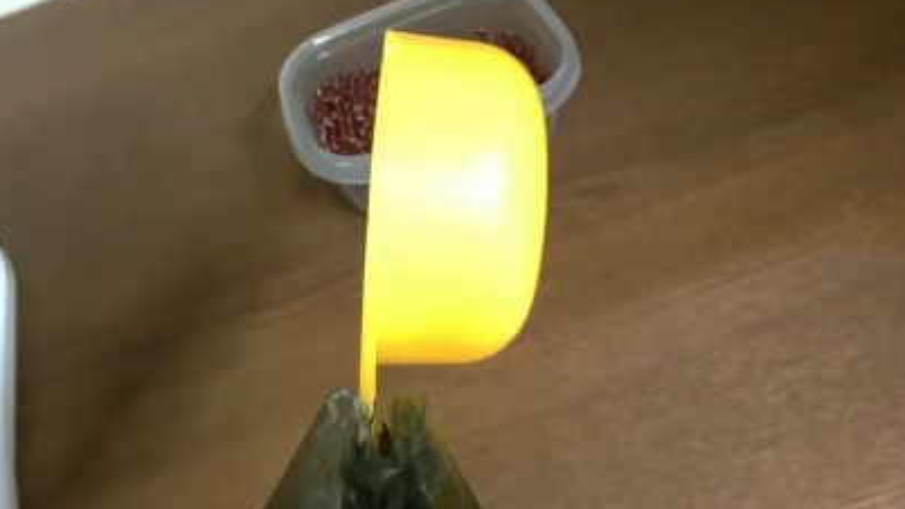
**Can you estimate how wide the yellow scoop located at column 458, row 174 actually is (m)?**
I'd say 0.024m.

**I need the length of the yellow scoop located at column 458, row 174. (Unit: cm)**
It's 4.6cm long.

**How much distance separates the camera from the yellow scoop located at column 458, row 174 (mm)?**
94mm or so.

